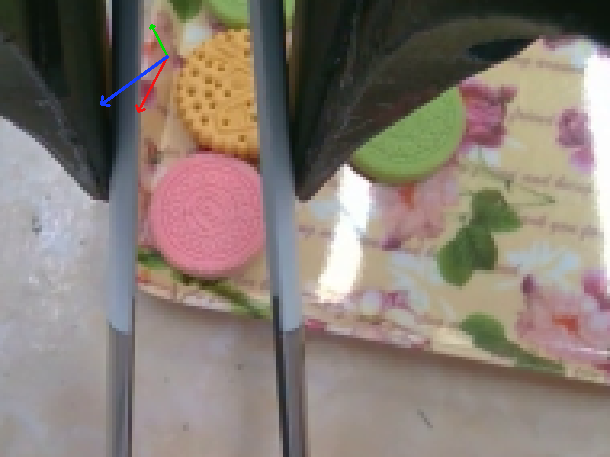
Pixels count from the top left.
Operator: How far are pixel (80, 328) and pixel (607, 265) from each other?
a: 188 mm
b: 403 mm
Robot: a
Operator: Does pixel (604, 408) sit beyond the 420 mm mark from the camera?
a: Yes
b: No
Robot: b
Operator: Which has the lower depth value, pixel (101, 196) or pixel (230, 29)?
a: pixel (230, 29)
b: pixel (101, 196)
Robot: b
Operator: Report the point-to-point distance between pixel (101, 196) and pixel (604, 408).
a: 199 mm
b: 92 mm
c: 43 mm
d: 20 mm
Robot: a
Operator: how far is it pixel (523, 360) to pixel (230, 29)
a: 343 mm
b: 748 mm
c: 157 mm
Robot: c
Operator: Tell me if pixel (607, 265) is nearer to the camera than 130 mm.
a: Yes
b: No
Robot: b
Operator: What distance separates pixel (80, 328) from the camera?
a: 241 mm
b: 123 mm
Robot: a
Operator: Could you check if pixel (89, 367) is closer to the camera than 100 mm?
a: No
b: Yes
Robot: a
